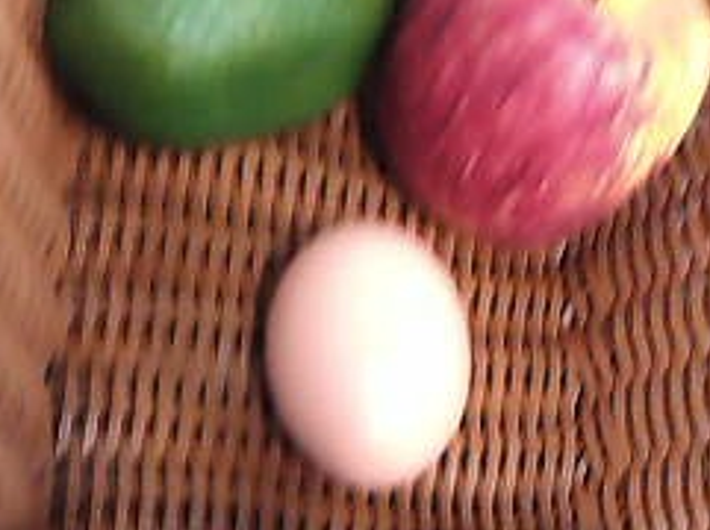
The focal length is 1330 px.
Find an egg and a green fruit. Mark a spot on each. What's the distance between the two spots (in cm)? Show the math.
Egg: at (366, 328), depth ≈ 27.1 cm
Green fruit: at (222, 10), depth ≈ 27.0 cm
Difference in the image plane ≈ 7.0 cm
Depth difference = 27.1 - 27.0 = 0.1 cm
Total distance = √(difference in the image plane² + depth difference²) = √(7.0² + 0.1²) = 7.0 cm
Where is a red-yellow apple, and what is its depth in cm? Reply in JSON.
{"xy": [555, 39], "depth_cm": 27.7}
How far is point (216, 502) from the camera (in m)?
0.28
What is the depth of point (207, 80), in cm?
27.7
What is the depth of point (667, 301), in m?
0.32
